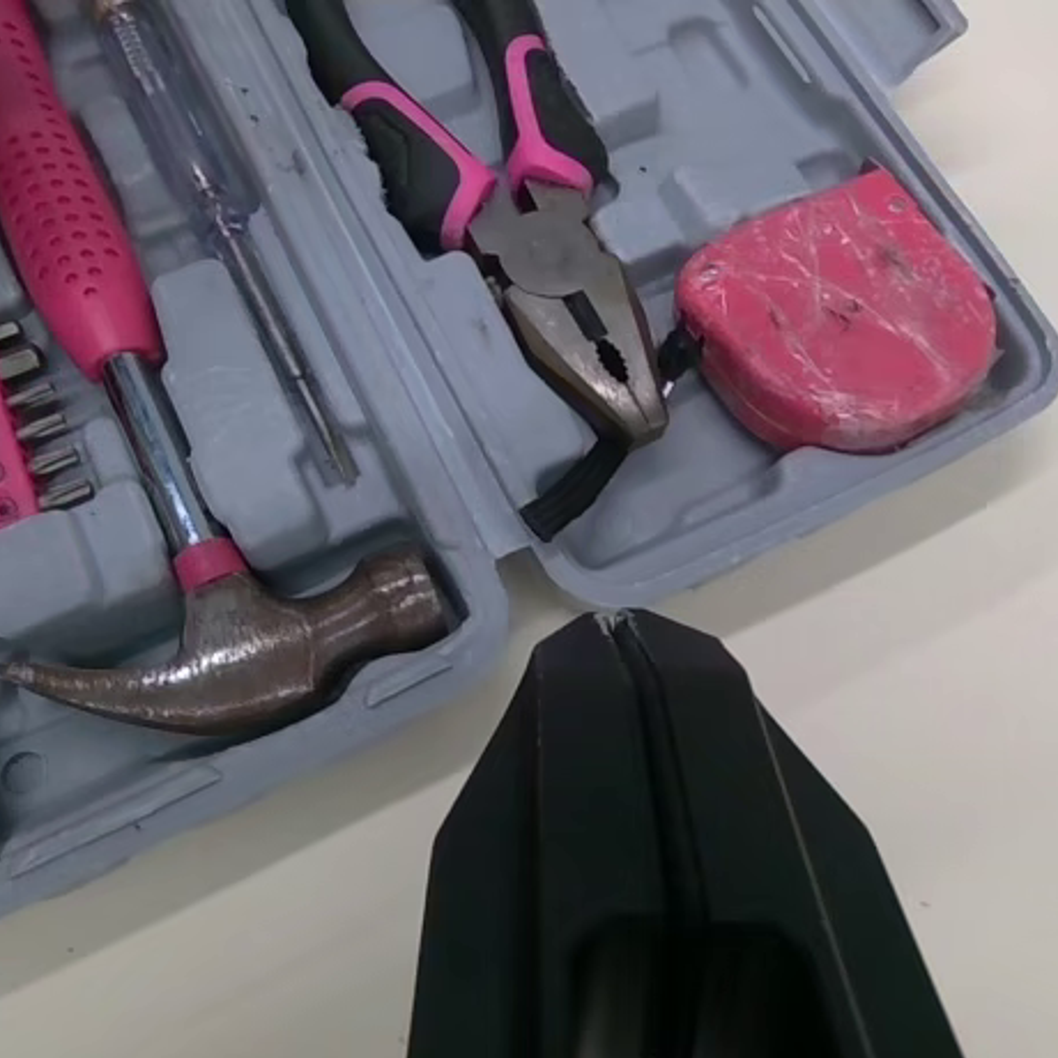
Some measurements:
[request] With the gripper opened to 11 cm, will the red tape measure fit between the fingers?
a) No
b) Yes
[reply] b
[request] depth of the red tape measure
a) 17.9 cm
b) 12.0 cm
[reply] a
